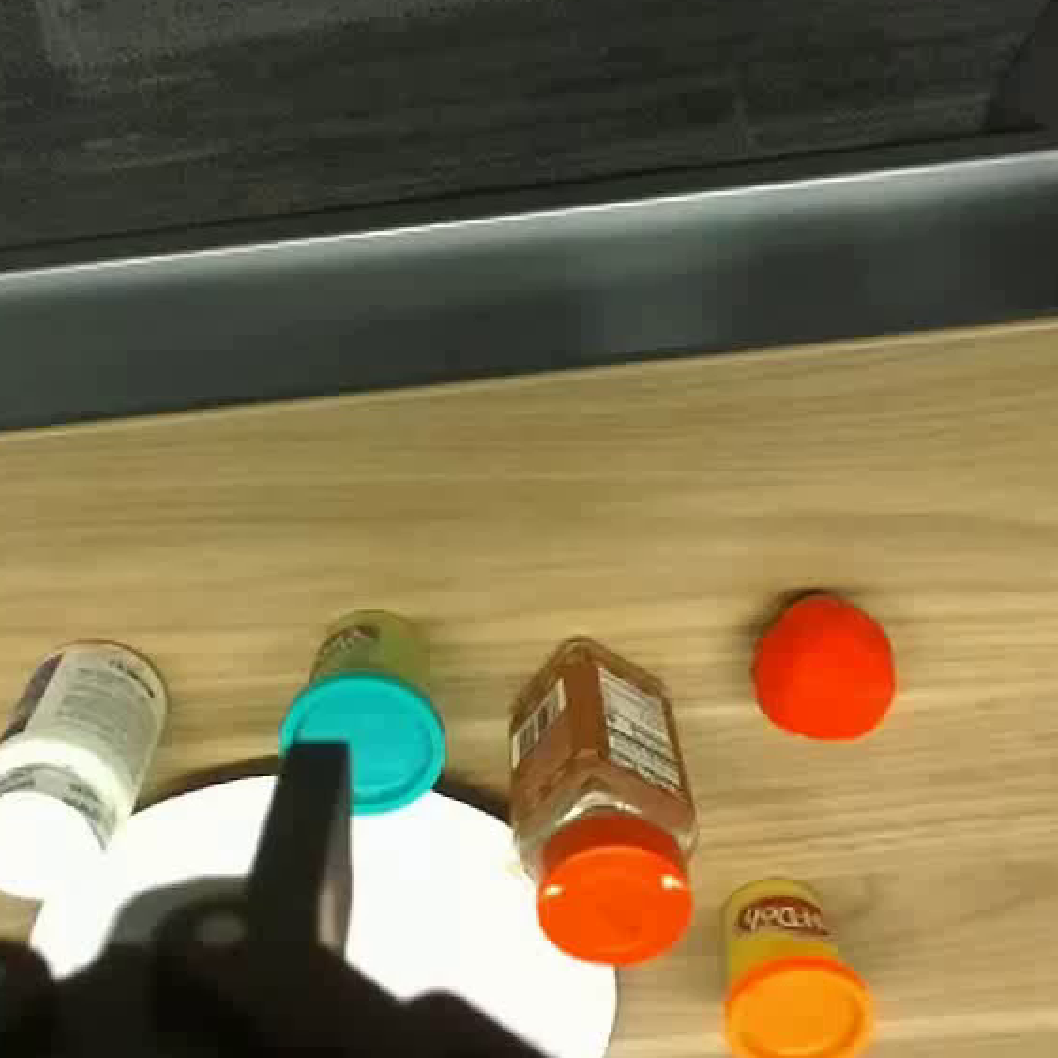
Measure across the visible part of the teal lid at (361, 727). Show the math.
Physical span ≈ 5.0 cm
Endpoints: (312, 682), (429, 790)
Span in the image = sqrt((429 - 312)^2 + (790 - 682)^2) = 159 px
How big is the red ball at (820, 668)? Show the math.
Physical span ≈ 4.4 cm
Endpoints: (769, 630), (883, 715)
Span in the image = sqrt((883 - 769)^2 + (715 - 630)^2) = 142 px
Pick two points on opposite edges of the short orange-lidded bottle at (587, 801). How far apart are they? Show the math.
Physical span ≈ 5.6 cm
Endpoints: (511, 801), (691, 801)
Span in the image = 691 - 511 = 180 px
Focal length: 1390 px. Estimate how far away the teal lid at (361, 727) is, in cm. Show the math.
Distance = focal length * physical span / span in the image = 1390 * 5.0 / 159 = 43.7 cm
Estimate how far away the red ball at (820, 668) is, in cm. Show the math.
Distance = focal length * physical span / span in the image = 1390 * 4.4 / 142 = 43.1 cm
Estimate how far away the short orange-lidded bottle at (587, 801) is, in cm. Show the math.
Distance = focal length * physical span / span in the image = 1390 * 5.6 / 180 = 43.2 cm
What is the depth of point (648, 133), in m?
1.409
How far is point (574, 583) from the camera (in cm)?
45.8
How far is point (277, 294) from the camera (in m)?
1.287
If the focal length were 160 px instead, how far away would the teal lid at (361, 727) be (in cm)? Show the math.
Distance = focal length * physical span / span in the image = 160 * 5.0 / 159 = 5.0 cm
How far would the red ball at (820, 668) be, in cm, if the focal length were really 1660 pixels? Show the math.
Distance = focal length * physical span / span in the image = 1660 * 4.4 / 142 = 51.4 cm
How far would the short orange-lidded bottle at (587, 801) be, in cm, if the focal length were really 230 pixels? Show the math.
Distance = focal length * physical span / span in the image = 230 * 5.6 / 180 = 7.2 cm
